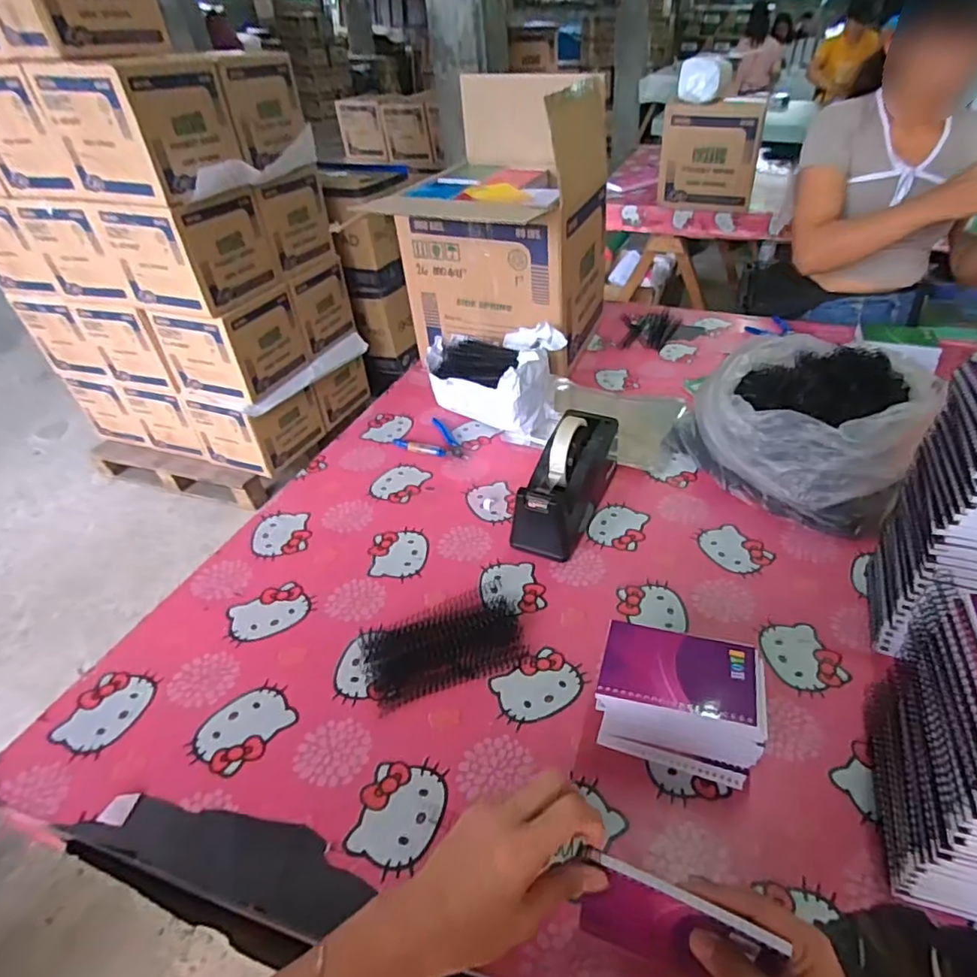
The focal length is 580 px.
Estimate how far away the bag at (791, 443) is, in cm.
81.2
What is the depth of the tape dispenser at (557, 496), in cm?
73.6
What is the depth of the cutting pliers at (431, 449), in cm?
88.3
